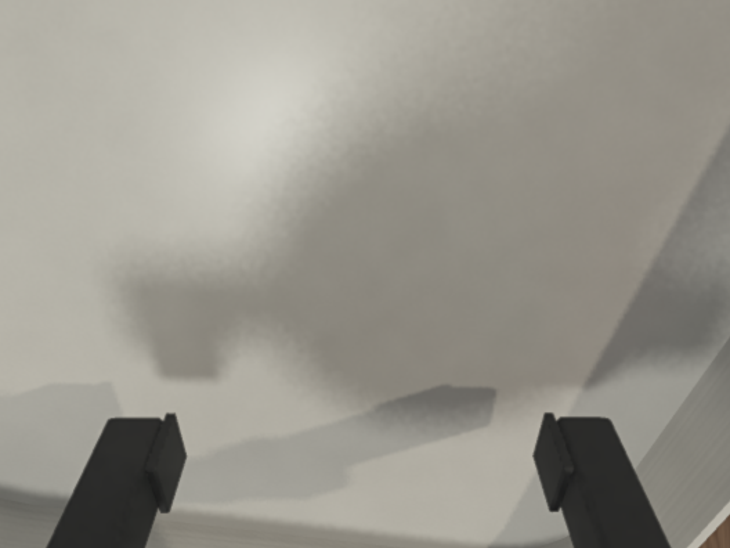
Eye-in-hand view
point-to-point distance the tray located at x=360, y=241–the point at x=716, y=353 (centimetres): 9
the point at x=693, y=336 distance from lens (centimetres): 13
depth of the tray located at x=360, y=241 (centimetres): 11
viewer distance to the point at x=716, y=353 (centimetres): 13
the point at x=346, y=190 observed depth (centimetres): 11
